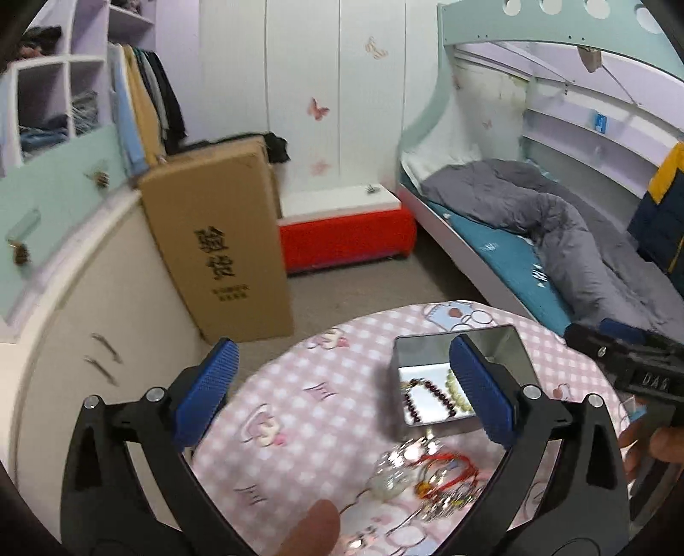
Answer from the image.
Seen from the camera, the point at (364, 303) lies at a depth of 1.337 m.
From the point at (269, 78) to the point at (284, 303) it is 1.147 m.
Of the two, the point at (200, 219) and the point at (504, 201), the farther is the point at (504, 201).
